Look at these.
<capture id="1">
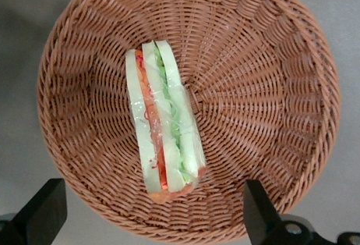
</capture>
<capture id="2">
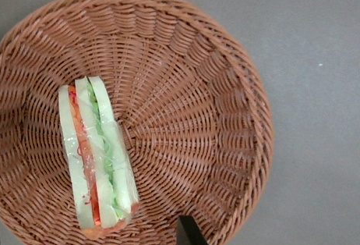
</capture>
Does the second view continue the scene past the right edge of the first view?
yes
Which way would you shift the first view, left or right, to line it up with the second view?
left
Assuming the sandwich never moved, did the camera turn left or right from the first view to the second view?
right
